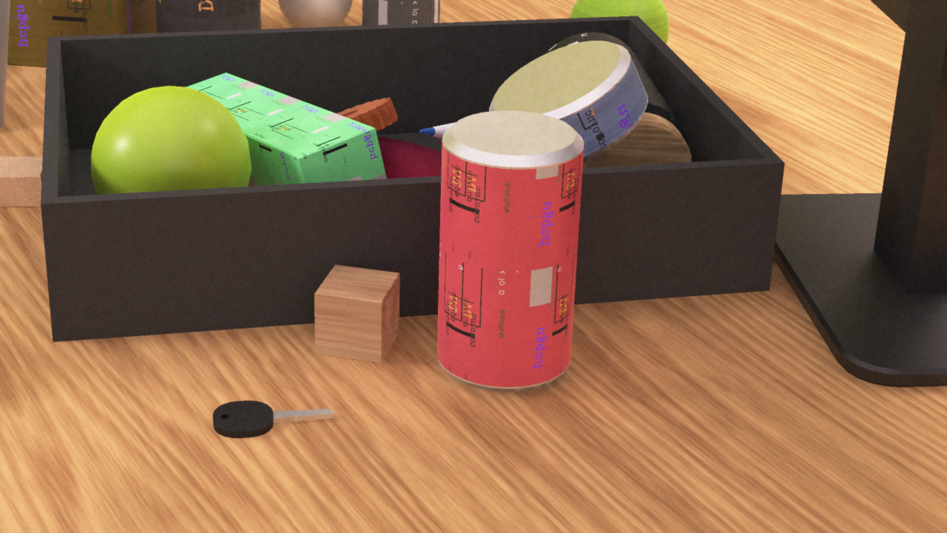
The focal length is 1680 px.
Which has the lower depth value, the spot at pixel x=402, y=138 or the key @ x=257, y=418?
key @ x=257, y=418

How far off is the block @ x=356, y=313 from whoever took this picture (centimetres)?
81.7

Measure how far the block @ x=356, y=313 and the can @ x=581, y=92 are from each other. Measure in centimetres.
18.3

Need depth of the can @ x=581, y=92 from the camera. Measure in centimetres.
90.0

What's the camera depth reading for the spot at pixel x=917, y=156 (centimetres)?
87.3

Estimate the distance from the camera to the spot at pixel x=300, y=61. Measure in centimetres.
106.5

